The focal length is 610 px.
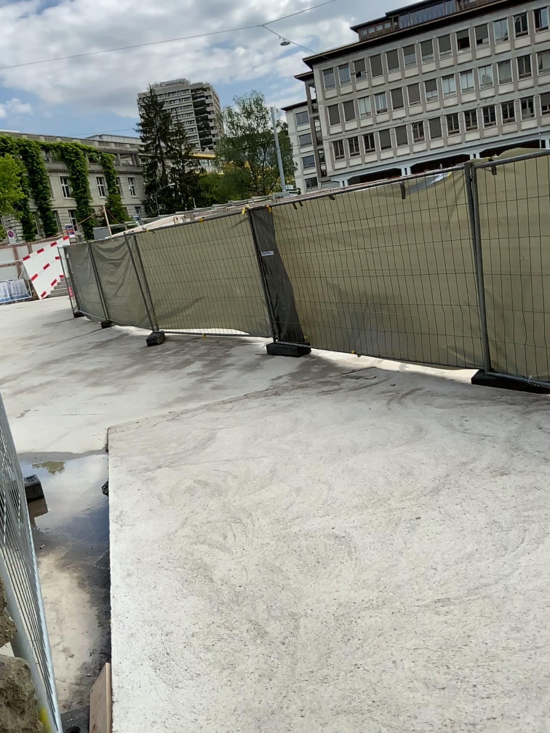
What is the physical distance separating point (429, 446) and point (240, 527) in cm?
144

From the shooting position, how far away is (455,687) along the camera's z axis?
6.13ft

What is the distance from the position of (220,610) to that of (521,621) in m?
1.15

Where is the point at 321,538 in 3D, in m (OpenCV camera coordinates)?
(0.22, 0.86, 3.00)

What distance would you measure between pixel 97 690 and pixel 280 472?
6.50 feet

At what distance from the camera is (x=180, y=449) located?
500 cm

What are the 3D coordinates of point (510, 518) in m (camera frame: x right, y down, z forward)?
(1.11, 0.73, 2.88)

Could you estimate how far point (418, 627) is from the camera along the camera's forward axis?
2.18m

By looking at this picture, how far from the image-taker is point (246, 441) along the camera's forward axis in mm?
4871

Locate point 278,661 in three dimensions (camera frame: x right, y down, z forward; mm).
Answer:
(6, 1030, 2111)

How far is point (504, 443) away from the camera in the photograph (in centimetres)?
383

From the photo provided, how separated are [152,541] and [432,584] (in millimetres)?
1551

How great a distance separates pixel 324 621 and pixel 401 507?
3.41 feet

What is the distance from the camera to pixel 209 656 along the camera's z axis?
2201 mm

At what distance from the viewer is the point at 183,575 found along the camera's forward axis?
2840 millimetres

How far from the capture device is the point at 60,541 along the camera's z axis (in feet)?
12.8

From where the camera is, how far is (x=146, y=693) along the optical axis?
2061mm
